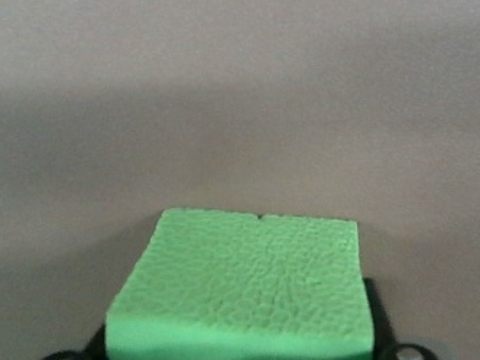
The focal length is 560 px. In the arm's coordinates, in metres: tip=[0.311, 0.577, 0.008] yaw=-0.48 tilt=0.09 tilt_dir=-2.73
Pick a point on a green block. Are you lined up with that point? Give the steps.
Green block: pixel (239, 323)
Spot straight below the gripper: (252, 301)
Error right in the image ≈ 0.003 m
Error up in the image ≈ 0.021 m (as if seen from straight overhead; perspective puts the point's pixel below the landing spot)
Image right, in the arm's axes = (cos(yaw), sin(yaw)) = (cos(-0.48), sin(-0.48)) = (0.887, -0.462)
Image up, in the arm's axes = (-sin(yaw), cos(yaw)) = (0.462, 0.887)
Move = error right × image right + error up × image up = 0.003 × (0.887, -0.462) + 0.021 × (0.462, 0.887) = (0.012, 0.017) m
Target = tip + move = (0.311, 0.577) + (0.012, 0.017) = (0.323, 0.594) m
Distance to move = √(0.012² + 0.017²) = 0.021 m
Lined up (within 0.02 m)? 0.021 ≥ 0.02, so no
